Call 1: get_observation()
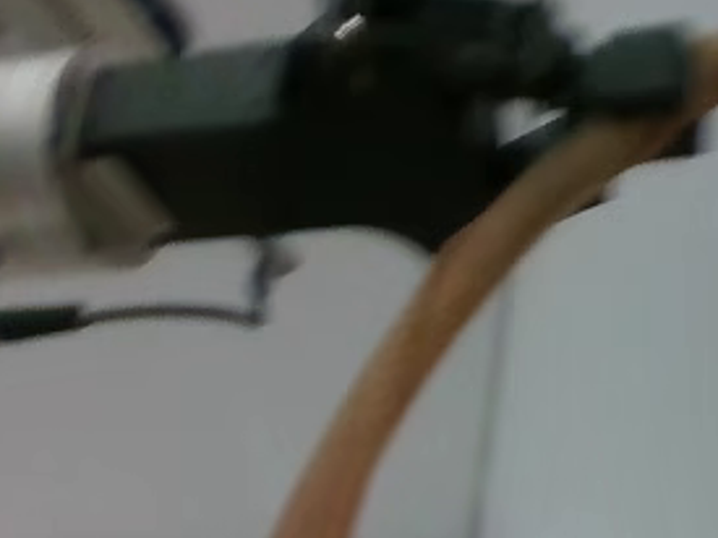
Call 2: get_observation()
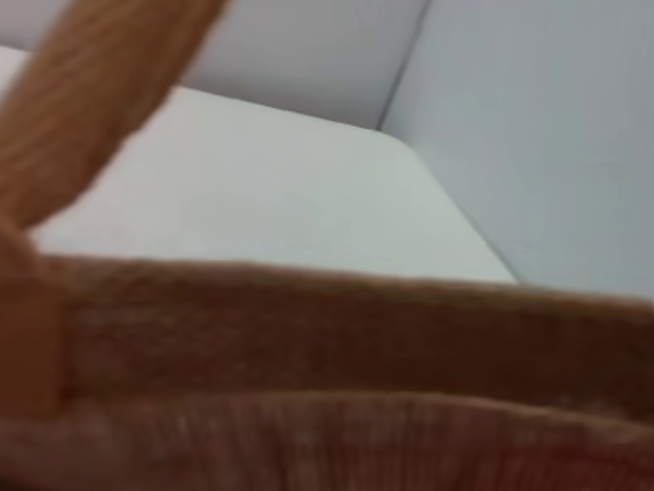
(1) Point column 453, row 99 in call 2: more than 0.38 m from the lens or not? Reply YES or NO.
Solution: YES
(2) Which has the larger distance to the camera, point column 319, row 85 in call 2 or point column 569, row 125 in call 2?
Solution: Point column 319, row 85 in call 2
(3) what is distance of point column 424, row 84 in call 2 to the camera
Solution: 0.798 m
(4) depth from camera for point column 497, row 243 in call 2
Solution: 0.668 m
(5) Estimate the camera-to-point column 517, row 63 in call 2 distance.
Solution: 0.675 m
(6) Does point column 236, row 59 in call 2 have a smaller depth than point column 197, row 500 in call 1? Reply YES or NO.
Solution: YES
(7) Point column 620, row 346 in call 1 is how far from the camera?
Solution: 0.825 m
